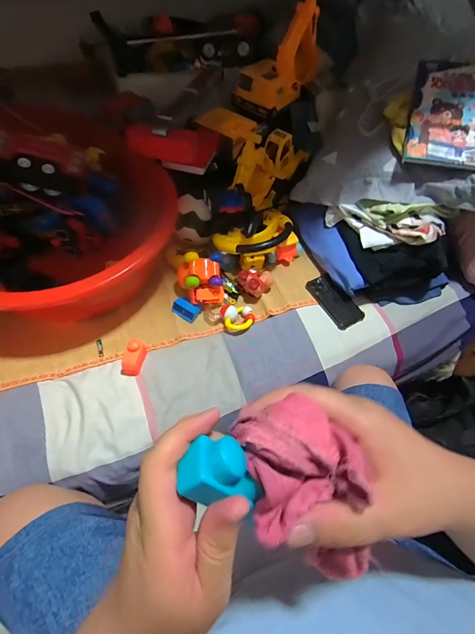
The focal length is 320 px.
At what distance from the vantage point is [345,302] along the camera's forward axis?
0.773 m

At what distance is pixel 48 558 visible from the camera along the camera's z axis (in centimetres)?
43.2

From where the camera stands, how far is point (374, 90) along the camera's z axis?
82.7cm

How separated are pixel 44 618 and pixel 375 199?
906 mm

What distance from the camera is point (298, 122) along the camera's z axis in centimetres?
101.3

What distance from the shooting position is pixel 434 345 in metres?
0.839

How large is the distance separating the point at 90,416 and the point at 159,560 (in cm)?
50.3

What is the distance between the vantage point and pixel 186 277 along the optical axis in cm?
69.7

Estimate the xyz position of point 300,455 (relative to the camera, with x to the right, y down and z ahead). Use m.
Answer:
(0.035, 0.077, 0.175)

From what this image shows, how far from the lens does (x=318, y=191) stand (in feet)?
2.583

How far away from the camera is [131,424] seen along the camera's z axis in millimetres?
612

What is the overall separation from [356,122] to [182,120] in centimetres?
46.1

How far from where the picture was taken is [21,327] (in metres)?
0.732

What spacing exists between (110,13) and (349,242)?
1537 millimetres

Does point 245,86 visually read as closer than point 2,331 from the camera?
No

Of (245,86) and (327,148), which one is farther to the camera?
(245,86)

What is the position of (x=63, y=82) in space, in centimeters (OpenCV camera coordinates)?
(-64.1, -86.4, 116.6)

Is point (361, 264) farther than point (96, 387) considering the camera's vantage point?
Yes

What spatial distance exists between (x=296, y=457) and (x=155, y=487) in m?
0.080

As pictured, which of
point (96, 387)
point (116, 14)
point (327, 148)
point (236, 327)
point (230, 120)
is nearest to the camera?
point (96, 387)

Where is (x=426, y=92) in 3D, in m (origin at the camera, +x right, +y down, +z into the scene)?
(0.410, -0.487, 0.687)

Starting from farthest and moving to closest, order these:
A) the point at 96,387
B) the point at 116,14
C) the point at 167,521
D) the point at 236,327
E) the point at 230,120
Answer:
the point at 116,14
the point at 230,120
the point at 236,327
the point at 96,387
the point at 167,521

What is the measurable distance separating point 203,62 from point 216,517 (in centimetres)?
140.3
